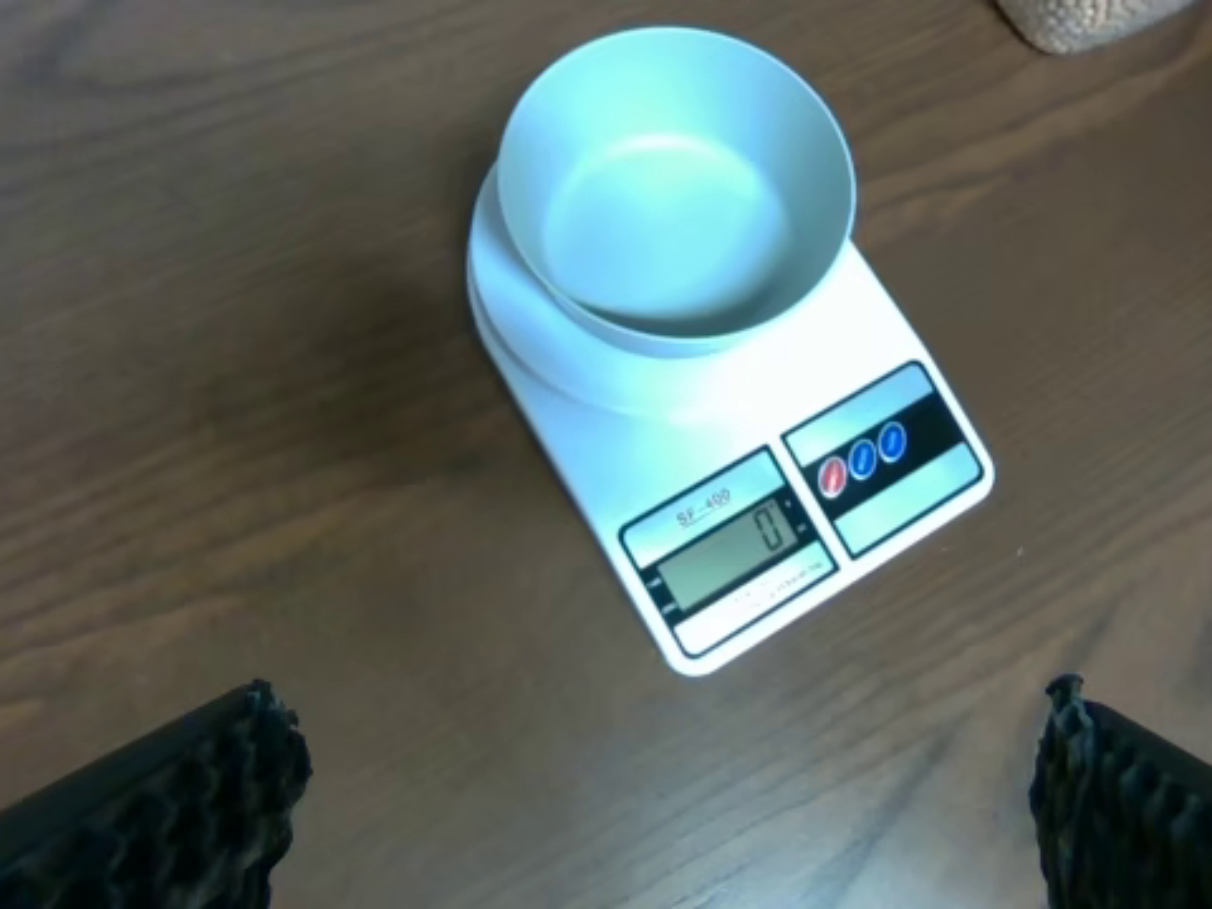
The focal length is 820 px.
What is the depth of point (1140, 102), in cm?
40.5
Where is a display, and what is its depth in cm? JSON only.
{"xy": [756, 539], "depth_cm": 31.0}
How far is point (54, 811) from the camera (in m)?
0.065
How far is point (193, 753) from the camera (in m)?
0.080
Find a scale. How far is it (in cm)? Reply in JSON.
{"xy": [766, 458], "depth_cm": 31.5}
